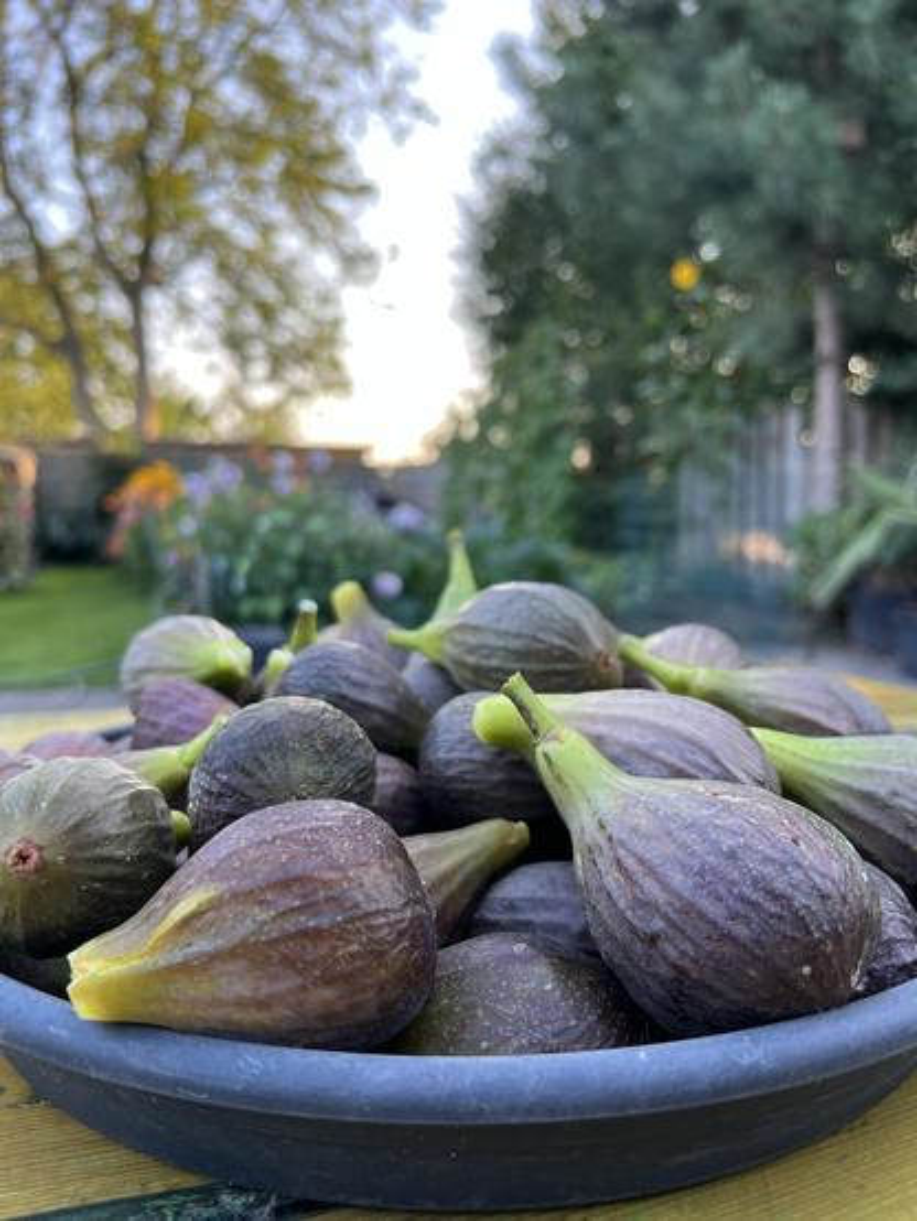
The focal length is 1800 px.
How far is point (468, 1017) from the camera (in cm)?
35.2
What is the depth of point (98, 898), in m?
0.359
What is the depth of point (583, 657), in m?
0.399
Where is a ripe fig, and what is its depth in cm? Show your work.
Position in the image: (706, 887)
Edge pixels: (503, 688), (851, 992)
Span in pixels = √((851 - 503)² + (992 - 688)²) = 462 px
True span ≈ 9.0 cm
Distance = focal length × true span / span in pixels = 1800 × 9.0 / 462 = 35.1 cm
